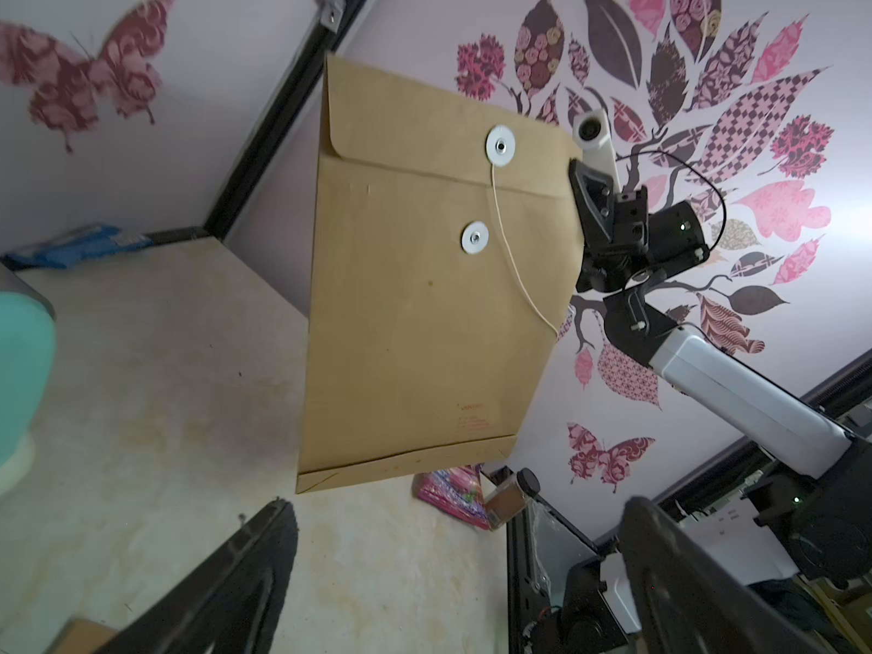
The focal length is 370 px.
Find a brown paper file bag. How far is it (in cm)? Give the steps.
Location: (430, 341)
Edge pixels: (432, 469), (457, 95)
Size in the image = sqrt((457 - 432)^2 + (469 - 95)^2) = 375 px
Real size: about 29.7 cm
Distance = focal length * real size / size in the image = 370 * 29.7 / 375 = 29.3 cm
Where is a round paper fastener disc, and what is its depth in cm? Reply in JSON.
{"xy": [499, 139], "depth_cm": 25.5}
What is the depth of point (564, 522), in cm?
80.9
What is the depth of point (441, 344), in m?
0.296
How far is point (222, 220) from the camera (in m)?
0.662
